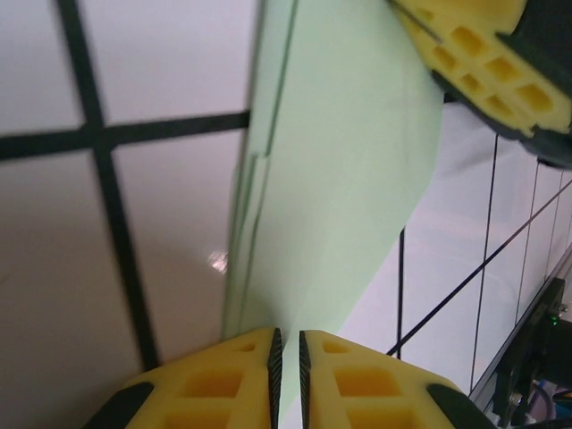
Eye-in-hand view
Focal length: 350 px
So how far is the spot at (565, 251) from the spot at (238, 269) (inches)? Round it. Format: JSON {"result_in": 20}
Depth to the spot at (318, 127), please. Report lengths in inches. Round it. Format: JSON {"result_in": 4}
Is the spot at (109, 224) nearer the camera than the spot at (565, 251), or is it the reverse? Format: JSON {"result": "spot at (109, 224)"}
Let me know the depth of the spot at (238, 269). Report lengths in inches. Round it. Format: JSON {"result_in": 3}
What's the length of the vector from the spot at (332, 76) to the spot at (514, 263) (inches)? Round it. Format: JSON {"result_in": 10}
